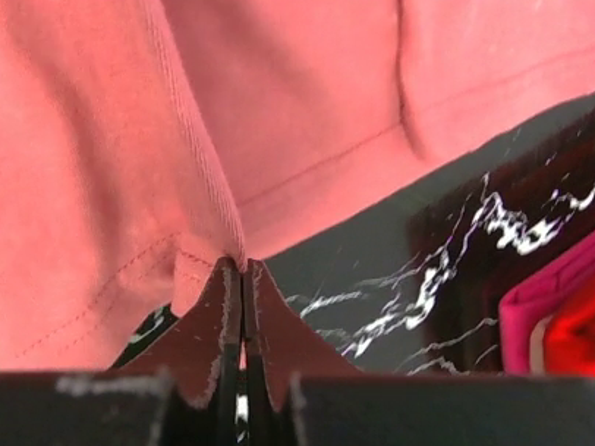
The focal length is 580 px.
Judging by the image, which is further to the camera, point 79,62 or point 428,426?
point 79,62

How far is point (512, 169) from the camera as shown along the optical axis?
254 mm

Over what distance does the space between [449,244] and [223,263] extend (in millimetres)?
145

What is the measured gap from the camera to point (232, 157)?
0.176 meters

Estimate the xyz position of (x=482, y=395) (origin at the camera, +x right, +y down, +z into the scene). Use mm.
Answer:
(11, 10, 35)

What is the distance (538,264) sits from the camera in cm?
30.1

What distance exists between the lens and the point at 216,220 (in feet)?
0.492

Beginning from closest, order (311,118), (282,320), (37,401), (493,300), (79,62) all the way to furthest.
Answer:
(37,401)
(282,320)
(79,62)
(311,118)
(493,300)

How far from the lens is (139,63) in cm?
13.7

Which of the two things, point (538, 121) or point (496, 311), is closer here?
point (538, 121)

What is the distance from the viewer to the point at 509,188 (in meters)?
0.259

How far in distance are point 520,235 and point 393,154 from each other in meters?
0.107

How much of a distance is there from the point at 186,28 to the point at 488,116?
0.401ft

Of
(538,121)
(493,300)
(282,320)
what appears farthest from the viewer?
(493,300)

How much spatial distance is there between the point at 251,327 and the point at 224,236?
5.6 cm

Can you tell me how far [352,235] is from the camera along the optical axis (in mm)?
223

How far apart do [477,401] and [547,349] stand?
25.4 centimetres

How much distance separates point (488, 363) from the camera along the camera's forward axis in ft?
1.061

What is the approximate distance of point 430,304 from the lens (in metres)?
0.270

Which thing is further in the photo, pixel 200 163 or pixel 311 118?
pixel 311 118

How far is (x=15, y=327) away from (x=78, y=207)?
39 mm

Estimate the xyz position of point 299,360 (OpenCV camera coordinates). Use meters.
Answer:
(0.000, 0.020, 0.084)

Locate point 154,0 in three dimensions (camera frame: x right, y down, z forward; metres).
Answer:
(-0.033, -0.052, 0.129)
